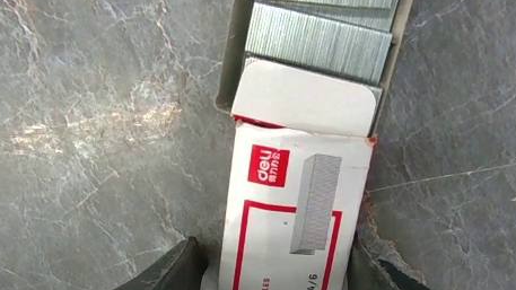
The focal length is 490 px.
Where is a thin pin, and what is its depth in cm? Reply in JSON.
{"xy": [338, 47], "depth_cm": 12.1}
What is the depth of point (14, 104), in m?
0.14
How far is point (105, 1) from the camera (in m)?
0.13
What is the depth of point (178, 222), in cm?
15.0
